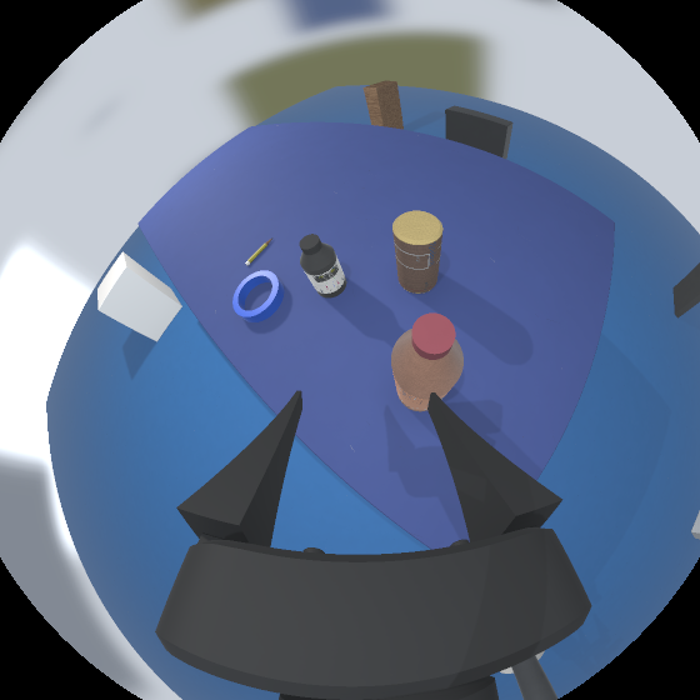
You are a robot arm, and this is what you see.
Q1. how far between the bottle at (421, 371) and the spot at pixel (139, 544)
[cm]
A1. 243.1cm.

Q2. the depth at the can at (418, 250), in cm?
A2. 29.2cm.

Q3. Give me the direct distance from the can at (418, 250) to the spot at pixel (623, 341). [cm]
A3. 161.7cm.

